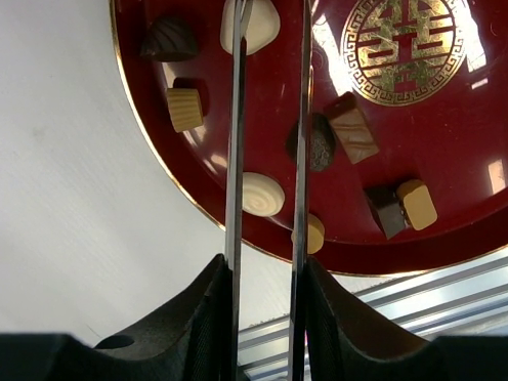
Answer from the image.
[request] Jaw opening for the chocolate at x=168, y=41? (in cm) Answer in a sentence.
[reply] Side to side, the width of the chocolate at x=168, y=41 is about 2.5cm.
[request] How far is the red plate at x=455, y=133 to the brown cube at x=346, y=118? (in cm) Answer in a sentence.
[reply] The actual distance between the red plate at x=455, y=133 and the brown cube at x=346, y=118 is close to 7.4cm.
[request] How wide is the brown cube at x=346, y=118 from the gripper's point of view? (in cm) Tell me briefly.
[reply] The brown cube at x=346, y=118 is roughly 1.8cm across.
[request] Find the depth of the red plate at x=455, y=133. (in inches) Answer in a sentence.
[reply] The distance between the lens and the red plate at x=455, y=133 is 9.7in.
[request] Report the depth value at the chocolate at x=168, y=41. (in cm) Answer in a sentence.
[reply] Relative to the camera, the chocolate at x=168, y=41 sits at a depth of 19.7cm.
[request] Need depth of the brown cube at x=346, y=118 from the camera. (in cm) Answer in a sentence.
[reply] The brown cube at x=346, y=118 has a depth from the camera of 22.6cm.
